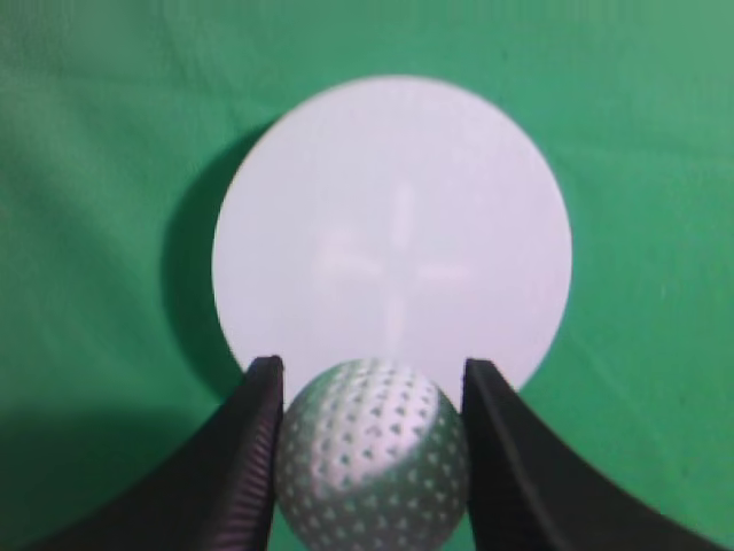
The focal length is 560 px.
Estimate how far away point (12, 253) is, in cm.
20.4
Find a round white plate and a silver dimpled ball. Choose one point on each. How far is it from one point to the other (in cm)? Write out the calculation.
Round white plate: at (393, 229), depth ≈ 19.3 cm
Silver dimpled ball: at (374, 454), depth ≈ 9.6 cm
Difference in the image plane ≈ 4.4 cm
Depth difference = 19.3 - 9.6 = 9.7 cm
Total distance = sqrt(difference in the image plane^2 + depth difference^2) = sqrt(4.4^2 + 9.7^2) = 10.7 cm
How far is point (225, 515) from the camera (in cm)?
6.6
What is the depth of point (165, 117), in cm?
20.0
